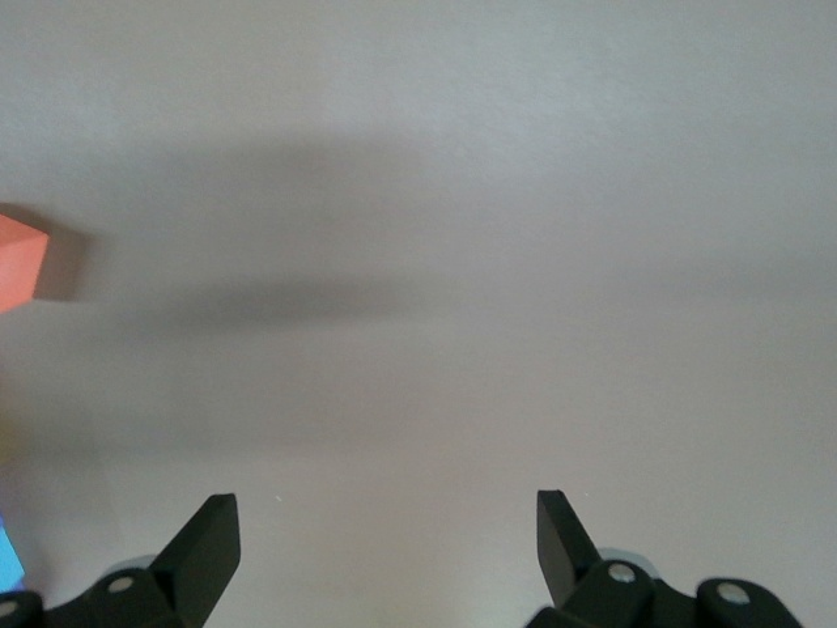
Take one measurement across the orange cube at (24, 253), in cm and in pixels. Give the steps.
Physical size ≈ 6.4 cm
Edge pixels: (24, 225), (24, 302)
Apparent size = 302 - 225 = 77 px
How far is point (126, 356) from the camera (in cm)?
44.2
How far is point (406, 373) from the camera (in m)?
0.456
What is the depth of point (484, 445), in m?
0.484
